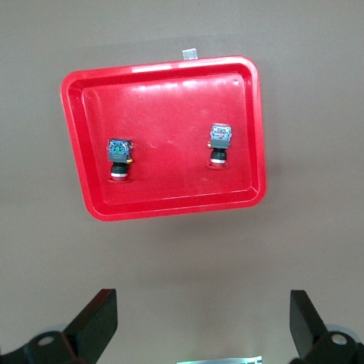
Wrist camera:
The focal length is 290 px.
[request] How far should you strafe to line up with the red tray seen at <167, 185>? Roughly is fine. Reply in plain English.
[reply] About 0.09 metres left.
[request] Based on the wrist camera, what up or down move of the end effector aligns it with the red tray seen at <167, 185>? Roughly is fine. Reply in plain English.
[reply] Shift 0.03 metres up to line up.
